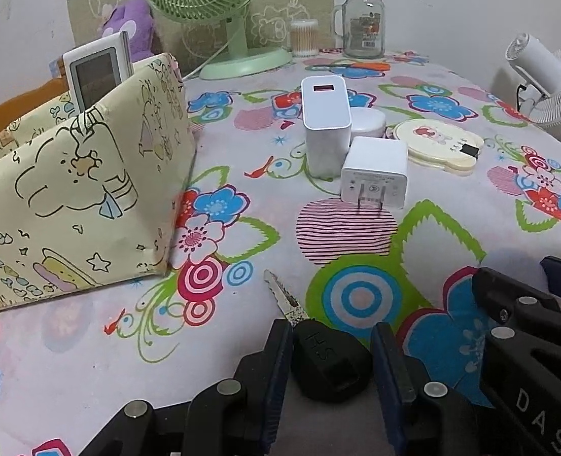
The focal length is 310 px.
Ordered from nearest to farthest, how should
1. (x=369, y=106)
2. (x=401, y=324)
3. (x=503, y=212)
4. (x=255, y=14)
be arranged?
(x=401, y=324)
(x=503, y=212)
(x=369, y=106)
(x=255, y=14)

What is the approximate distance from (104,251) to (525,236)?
23.9 centimetres

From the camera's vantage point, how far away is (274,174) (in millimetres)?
227

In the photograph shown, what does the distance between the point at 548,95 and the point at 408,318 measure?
0.76 metres

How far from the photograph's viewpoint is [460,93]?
33.8 cm

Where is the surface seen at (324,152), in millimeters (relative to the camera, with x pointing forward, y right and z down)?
(190, 27, -47)

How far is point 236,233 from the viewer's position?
0.605 feet

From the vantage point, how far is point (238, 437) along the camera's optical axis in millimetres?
61

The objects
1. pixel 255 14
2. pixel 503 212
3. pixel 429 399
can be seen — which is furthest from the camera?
pixel 255 14

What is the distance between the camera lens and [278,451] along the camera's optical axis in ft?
0.31

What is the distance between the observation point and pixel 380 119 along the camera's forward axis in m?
0.24

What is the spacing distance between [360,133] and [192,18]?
37.4 cm

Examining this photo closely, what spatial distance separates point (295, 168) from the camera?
229mm

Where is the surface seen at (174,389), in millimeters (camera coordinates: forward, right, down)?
(118, -48, 68)

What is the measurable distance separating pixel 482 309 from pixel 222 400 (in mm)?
121

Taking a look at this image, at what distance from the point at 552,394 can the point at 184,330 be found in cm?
14.4

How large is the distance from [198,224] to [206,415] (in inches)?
5.68

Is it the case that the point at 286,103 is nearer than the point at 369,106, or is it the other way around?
the point at 369,106

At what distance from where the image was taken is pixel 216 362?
0.410 ft

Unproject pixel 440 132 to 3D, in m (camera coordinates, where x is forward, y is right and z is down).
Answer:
(0.233, 0.134, -0.085)

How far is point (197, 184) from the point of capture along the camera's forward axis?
0.23 m

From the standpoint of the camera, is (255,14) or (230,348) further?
(255,14)

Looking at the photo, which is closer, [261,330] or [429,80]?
[261,330]
